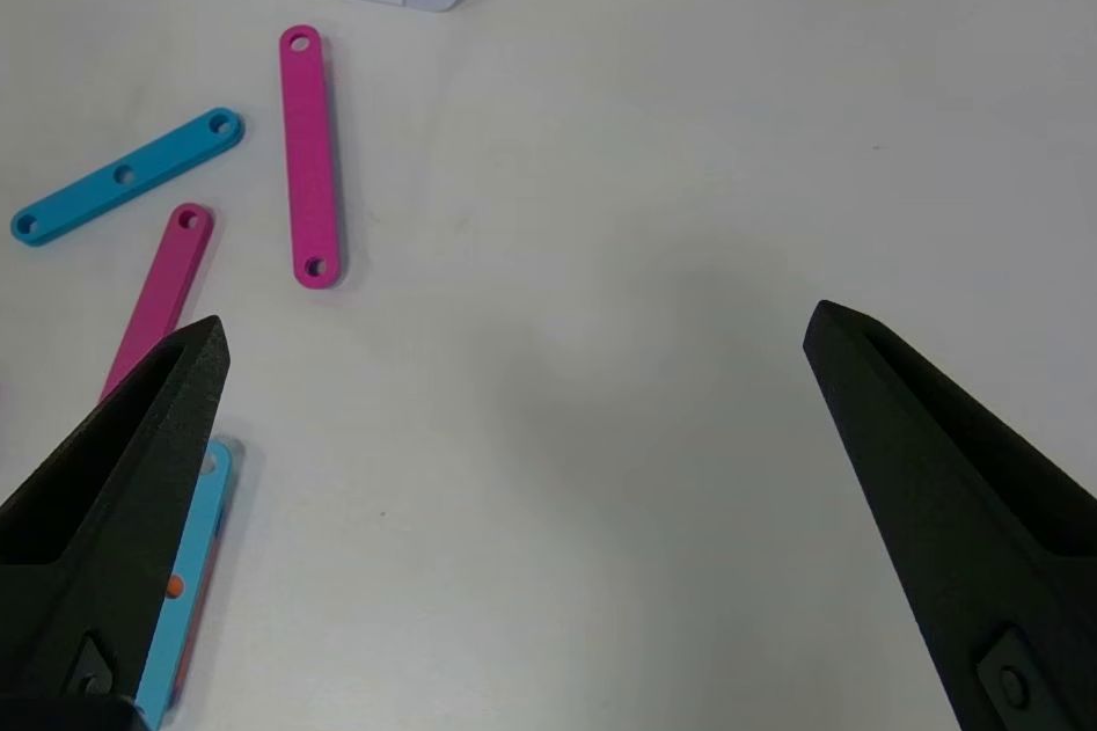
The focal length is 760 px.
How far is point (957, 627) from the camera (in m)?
0.086
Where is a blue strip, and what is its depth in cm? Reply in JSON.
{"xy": [209, 136], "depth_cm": 34.9}
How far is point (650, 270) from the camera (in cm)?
32.4
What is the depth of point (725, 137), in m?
0.335
